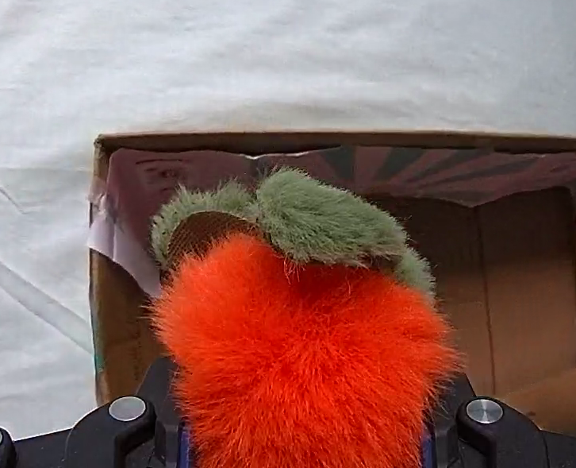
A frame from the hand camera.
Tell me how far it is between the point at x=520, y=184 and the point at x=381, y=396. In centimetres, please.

around 22.7 cm

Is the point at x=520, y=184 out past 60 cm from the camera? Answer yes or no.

no

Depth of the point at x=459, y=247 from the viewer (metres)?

around 0.277 m

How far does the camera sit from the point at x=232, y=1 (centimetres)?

around 28.8 cm

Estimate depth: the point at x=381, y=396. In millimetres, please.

around 81 mm

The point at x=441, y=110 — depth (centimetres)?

around 30.0 cm

